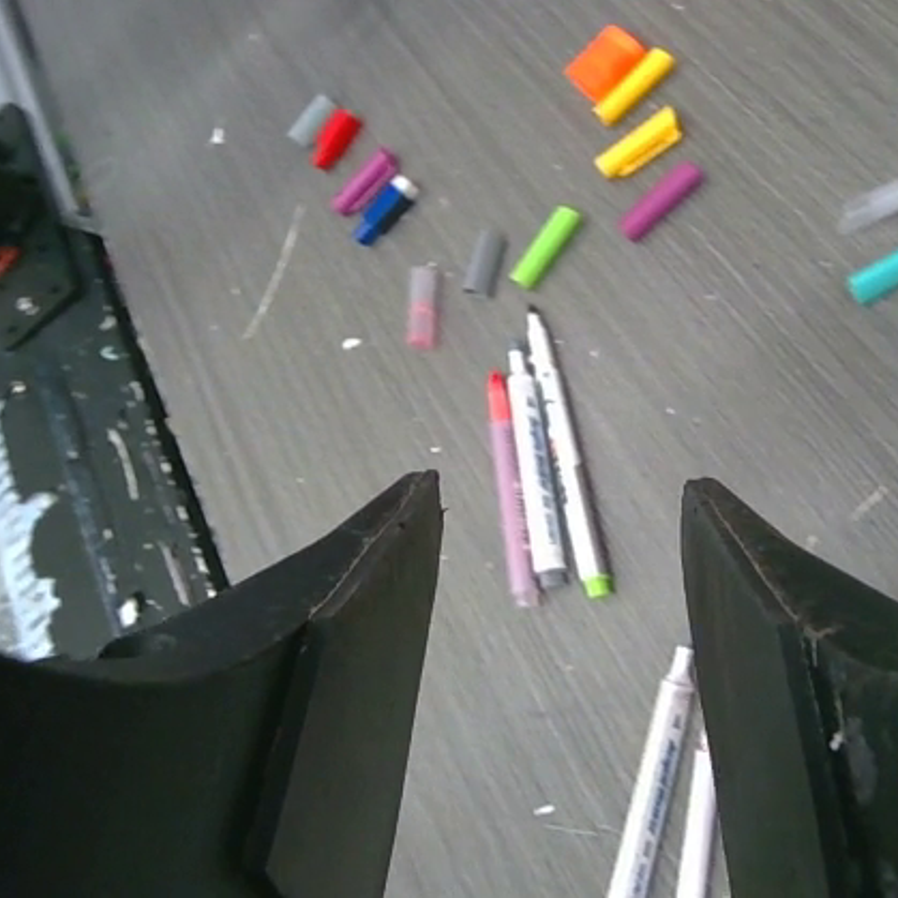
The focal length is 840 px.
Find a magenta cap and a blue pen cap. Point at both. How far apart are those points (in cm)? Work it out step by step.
Magenta cap: pixel (680, 181), depth ≈ 36.5 cm
Blue pen cap: pixel (879, 277), depth ≈ 32.0 cm
Gap in the image plane ≈ 8.5 cm
Depth gap = 36.5 − 32.0 = 4.5 cm
Straight-line distance = √(gap in the image plane² + depth gap²) = √(8.5² + 4.5²) = 9.6 cm
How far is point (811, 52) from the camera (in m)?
0.368
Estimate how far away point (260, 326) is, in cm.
45.3
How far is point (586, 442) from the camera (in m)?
0.360
